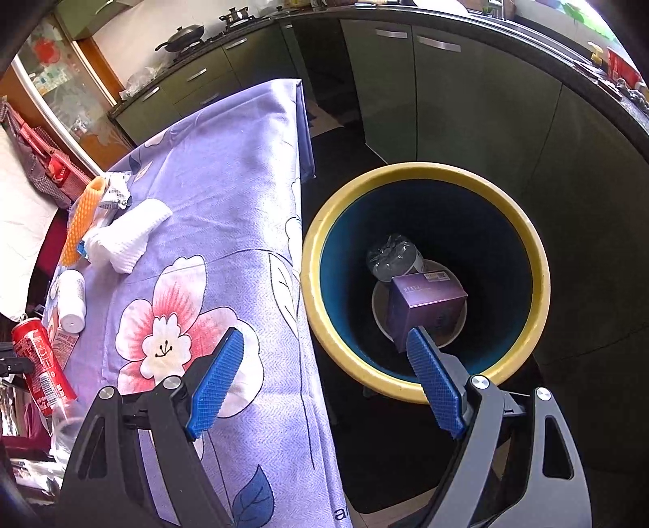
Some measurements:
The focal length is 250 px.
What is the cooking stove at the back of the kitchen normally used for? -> It is normally used for heating and cooking food.
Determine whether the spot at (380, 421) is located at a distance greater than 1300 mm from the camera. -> nope
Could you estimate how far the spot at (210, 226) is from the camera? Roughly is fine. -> 204 mm
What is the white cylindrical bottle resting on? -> It is resting on the table covered with a floral cloth.
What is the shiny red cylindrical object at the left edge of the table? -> It is a red drink can.
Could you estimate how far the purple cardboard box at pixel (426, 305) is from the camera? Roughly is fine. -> 239 mm
